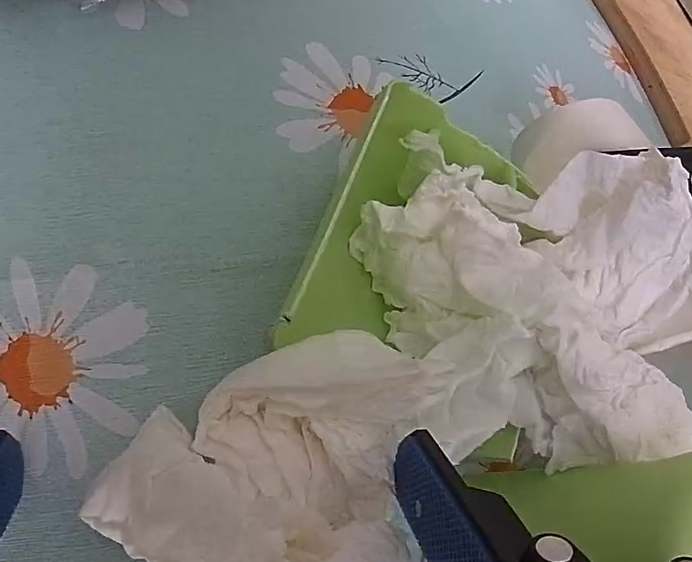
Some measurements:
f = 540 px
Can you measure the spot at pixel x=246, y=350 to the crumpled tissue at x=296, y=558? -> 6.1 centimeters
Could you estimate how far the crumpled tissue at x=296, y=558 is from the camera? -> 9.2 centimeters
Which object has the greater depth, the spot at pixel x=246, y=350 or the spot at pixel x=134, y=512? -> The spot at pixel x=246, y=350
